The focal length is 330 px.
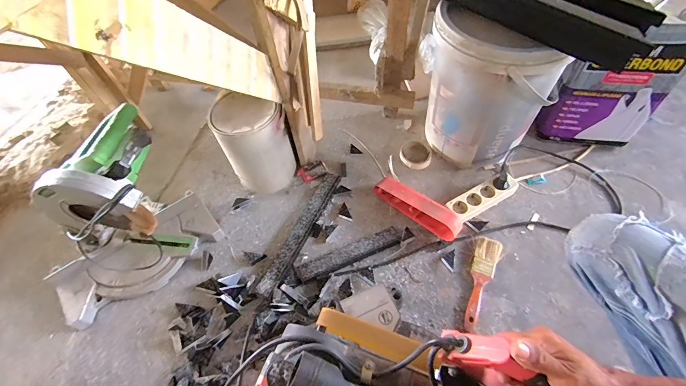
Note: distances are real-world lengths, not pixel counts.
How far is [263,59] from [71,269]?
0.654m

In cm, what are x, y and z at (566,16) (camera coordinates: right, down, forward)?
(38.5, -30.5, 57.2)

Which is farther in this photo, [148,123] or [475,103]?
[148,123]

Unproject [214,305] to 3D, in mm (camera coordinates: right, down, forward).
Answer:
(-287, 252, 743)

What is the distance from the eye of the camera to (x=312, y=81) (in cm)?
71.6

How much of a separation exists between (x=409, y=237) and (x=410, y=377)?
39.8 cm

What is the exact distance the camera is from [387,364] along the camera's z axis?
1.494ft

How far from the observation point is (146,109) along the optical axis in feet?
3.496

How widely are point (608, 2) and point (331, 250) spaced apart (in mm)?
716

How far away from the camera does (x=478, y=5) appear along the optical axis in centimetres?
67.5

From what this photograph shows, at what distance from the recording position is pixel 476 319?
27.32 inches

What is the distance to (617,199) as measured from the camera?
32.95 inches

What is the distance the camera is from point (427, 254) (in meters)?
0.792

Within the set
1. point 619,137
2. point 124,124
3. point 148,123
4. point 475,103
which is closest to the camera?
point 124,124

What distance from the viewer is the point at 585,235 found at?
19.23 inches

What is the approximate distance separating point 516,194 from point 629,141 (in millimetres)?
345

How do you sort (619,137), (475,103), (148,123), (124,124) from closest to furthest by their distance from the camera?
1. (124,124)
2. (475,103)
3. (619,137)
4. (148,123)

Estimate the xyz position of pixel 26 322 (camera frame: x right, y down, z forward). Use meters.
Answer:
(-0.716, 0.294, 0.751)

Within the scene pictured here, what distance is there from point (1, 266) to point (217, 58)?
0.827m

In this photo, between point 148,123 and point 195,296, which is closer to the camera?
point 195,296

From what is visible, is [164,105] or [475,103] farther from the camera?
[164,105]

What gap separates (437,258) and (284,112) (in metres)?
0.495

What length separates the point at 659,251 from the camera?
44.1cm
